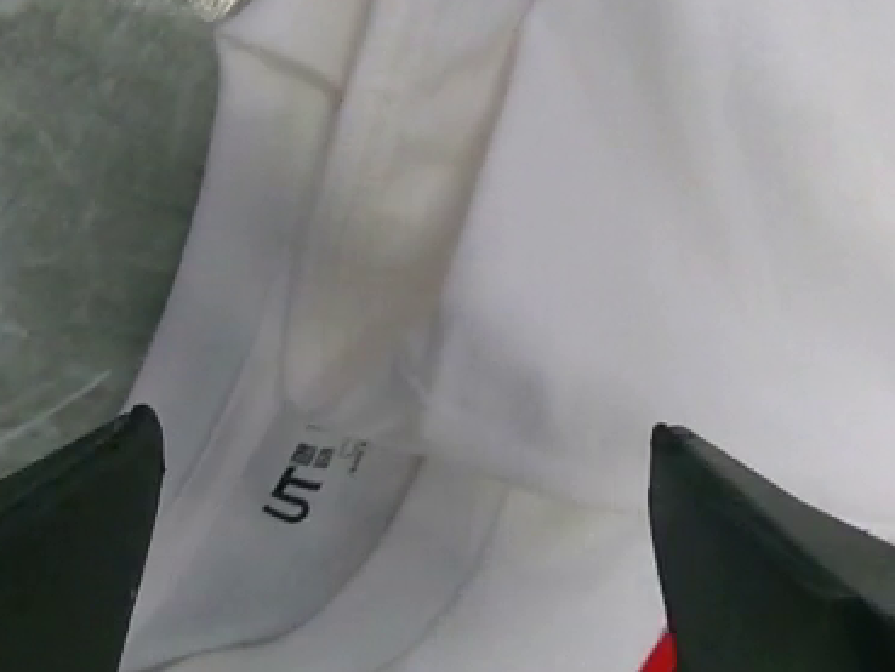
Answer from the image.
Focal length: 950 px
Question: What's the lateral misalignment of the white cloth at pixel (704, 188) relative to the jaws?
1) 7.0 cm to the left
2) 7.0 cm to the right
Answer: 2

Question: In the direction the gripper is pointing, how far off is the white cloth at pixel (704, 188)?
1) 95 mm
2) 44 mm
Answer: 1

